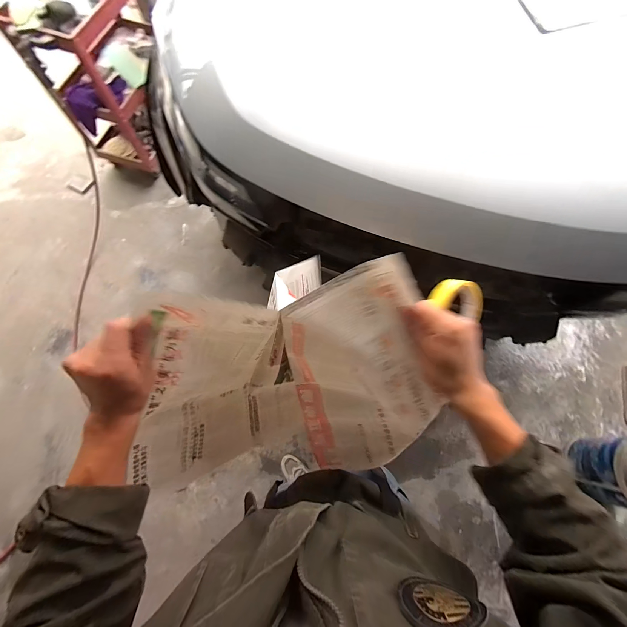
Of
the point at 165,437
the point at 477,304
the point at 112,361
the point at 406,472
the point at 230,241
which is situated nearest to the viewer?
the point at 112,361

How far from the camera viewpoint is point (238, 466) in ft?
4.324

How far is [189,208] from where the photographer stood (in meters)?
1.755

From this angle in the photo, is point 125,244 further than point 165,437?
Yes

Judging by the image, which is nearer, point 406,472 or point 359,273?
point 359,273

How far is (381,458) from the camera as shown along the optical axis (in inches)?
20.28

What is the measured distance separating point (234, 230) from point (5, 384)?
134.1cm

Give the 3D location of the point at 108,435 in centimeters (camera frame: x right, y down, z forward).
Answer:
(-21.6, 12.9, 31.4)

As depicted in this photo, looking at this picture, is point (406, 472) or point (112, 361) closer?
point (112, 361)

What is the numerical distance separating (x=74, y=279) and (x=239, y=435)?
1.652 meters

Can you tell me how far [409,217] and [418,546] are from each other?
29.54 inches

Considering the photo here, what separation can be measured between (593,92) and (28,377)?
225.6 centimetres

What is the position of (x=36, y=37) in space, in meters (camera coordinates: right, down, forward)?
(-1.018, -1.015, 1.096)

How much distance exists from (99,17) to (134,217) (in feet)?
2.802

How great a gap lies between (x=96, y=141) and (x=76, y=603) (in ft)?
6.896

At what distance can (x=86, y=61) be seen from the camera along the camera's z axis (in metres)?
1.151

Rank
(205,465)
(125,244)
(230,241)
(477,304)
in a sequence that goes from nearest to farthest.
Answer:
(477,304), (205,465), (230,241), (125,244)

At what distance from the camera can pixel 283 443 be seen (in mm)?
1358

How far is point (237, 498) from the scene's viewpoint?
4.178 feet

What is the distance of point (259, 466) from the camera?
1.314 meters

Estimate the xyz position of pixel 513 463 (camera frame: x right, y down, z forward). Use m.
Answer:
(0.208, 0.156, 0.310)

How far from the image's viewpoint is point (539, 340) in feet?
3.254

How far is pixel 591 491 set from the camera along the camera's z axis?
121.2 cm
